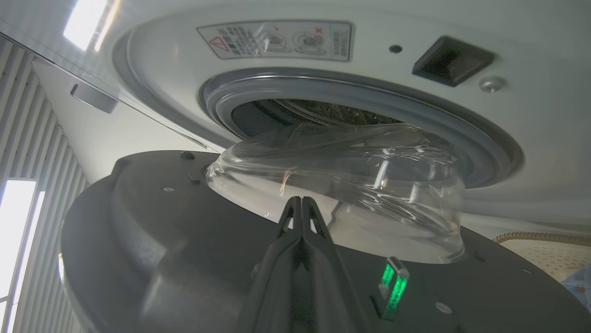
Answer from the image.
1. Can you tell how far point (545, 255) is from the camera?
Point (545, 255) sits about 33.0 centimeters away.
